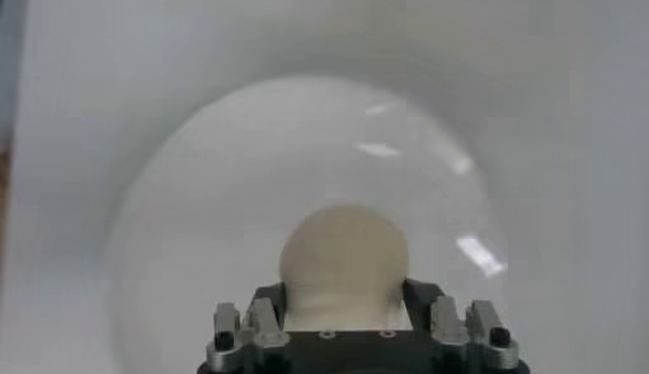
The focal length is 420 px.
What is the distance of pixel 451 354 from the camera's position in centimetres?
14.9

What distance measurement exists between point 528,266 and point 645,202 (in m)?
0.156

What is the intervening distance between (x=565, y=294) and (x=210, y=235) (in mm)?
336

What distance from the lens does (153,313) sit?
301 millimetres

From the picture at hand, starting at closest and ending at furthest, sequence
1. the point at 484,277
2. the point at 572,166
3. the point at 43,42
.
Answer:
the point at 43,42
the point at 484,277
the point at 572,166

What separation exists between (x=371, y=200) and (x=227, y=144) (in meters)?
0.122

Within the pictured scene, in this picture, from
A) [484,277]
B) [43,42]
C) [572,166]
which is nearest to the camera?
[43,42]

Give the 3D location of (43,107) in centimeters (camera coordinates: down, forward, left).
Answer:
(-5.5, 29.3, 19.5)

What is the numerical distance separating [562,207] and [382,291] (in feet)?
0.881

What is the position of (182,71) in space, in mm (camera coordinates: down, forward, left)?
(-86, 316, 106)

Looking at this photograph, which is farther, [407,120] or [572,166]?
[572,166]

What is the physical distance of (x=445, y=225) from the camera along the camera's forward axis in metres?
0.357

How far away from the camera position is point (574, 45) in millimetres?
406

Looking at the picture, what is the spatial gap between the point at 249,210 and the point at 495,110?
0.239 m

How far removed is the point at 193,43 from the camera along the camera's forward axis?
12.54 inches

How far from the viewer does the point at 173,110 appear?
0.314 metres

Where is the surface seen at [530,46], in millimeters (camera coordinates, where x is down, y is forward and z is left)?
(-132, 393, -193)

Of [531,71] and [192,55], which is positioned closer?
[192,55]

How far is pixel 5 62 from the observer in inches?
30.09

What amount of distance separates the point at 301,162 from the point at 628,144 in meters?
0.339

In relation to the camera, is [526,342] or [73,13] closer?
[73,13]

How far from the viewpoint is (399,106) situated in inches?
13.20

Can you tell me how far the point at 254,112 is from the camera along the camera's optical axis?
1.038 feet
